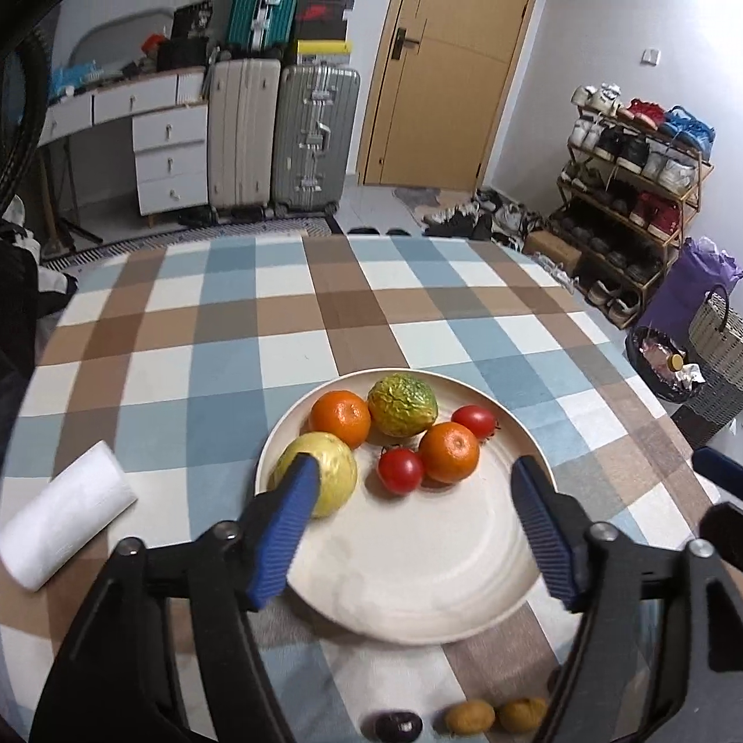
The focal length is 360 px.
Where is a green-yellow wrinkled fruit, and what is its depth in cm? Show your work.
Location: (402, 404)
Edges: (369, 411), (437, 403)
Size in the image = sqrt((437 - 369)**2 + (411 - 403)**2) = 68 px
True size ~ 5.5 cm
Distance = focal length * true size / size in the image = 360 * 5.5 / 68 = 29.1 cm
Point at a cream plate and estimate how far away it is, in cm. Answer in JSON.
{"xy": [424, 582], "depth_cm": 22.6}
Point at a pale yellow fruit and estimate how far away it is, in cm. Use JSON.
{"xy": [331, 471], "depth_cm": 22.1}
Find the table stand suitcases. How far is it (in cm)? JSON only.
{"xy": [284, 139], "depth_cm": 143.1}
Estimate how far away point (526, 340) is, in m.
0.471
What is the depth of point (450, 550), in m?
0.248
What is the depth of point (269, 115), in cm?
130.3
